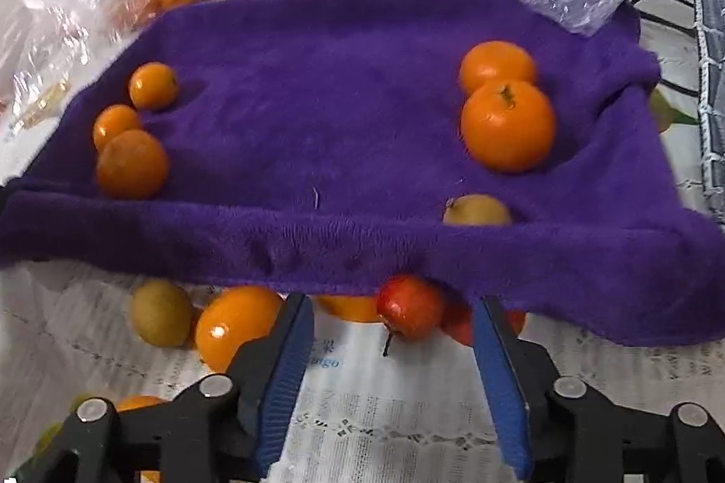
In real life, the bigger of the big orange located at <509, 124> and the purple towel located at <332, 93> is the purple towel.
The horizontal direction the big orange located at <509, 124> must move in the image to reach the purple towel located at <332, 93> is left.
